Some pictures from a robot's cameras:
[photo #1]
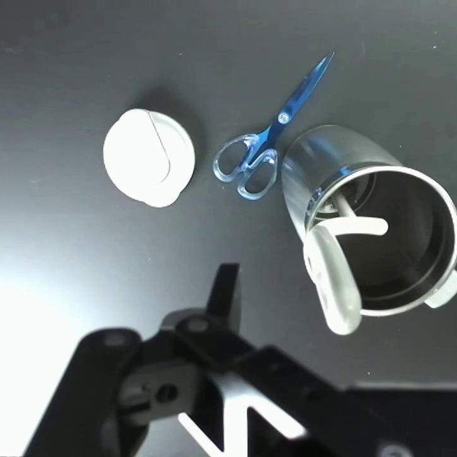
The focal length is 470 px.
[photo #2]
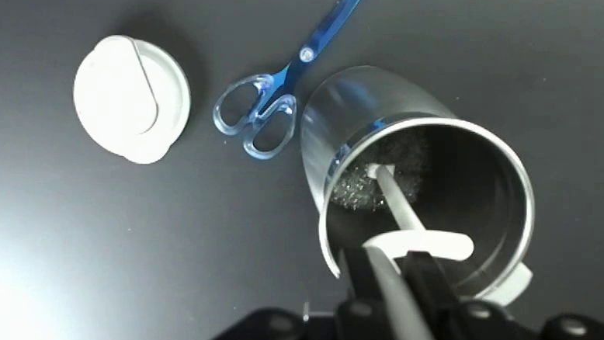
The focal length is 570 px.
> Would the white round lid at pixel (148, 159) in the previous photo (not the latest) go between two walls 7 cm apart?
no
